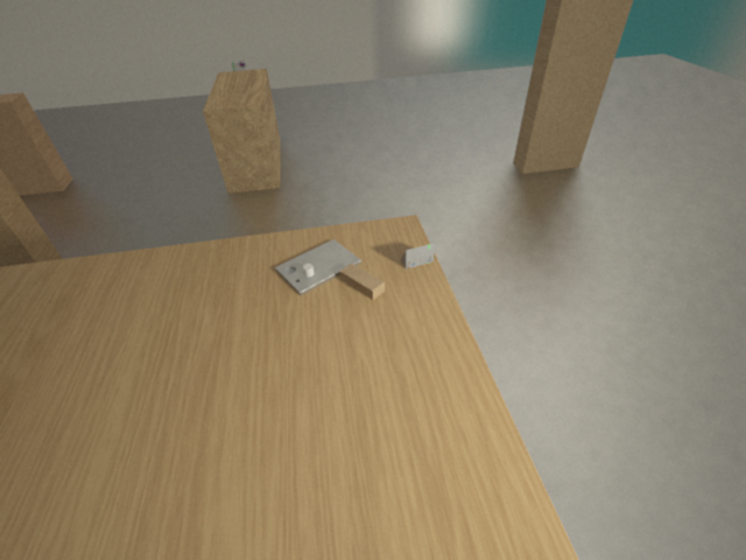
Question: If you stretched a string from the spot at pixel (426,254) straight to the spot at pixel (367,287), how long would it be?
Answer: 0.140 metres

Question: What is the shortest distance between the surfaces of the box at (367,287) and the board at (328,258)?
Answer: 0.009 metres

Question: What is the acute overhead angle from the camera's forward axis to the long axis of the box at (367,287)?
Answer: 45°

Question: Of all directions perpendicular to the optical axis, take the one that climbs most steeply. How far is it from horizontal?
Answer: 48°

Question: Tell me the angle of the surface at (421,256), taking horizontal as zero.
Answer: 90°

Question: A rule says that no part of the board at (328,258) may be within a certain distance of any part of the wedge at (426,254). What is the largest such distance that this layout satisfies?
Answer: 0.075 metres

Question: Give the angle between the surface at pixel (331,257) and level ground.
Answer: 0°

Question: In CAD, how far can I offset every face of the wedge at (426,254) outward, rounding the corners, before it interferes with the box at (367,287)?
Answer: 0.073 metres

